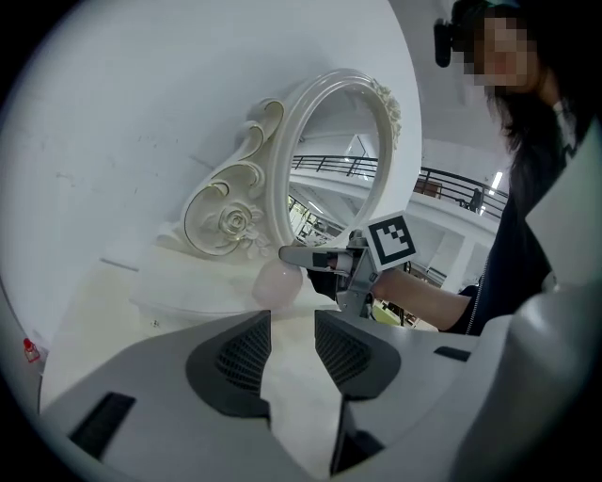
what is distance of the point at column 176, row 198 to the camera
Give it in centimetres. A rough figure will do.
18
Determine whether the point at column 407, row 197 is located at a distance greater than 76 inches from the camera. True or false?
False.
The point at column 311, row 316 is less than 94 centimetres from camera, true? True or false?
True.
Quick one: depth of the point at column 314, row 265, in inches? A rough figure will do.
8
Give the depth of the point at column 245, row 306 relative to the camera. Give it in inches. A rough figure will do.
8
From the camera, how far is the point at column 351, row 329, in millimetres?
72
